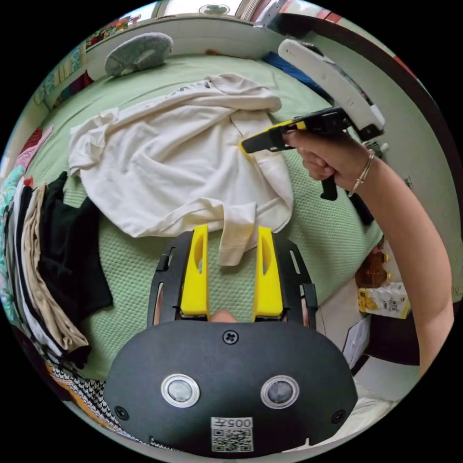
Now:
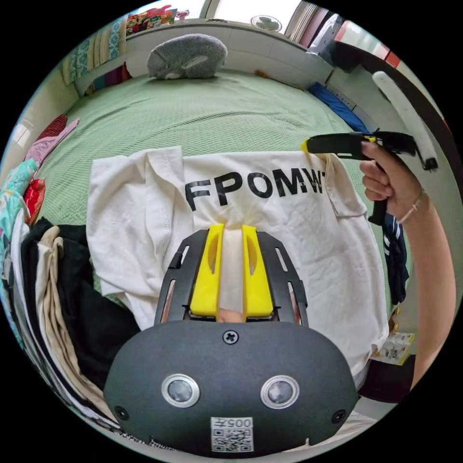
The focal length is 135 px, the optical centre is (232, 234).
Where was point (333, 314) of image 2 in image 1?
[256, 204]
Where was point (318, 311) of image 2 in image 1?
[232, 197]
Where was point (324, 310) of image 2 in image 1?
[241, 198]
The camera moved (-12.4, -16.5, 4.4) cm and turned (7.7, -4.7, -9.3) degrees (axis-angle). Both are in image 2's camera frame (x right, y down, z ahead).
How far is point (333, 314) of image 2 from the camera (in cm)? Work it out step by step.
Match in image 1: (256, 204)
Lens distortion: too large to triangulate
Estimated depth ≈ 18.7 cm
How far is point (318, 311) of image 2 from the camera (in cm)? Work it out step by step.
Match in image 1: (232, 197)
Lens distortion: too large to triangulate
Estimated depth ≈ 18.5 cm
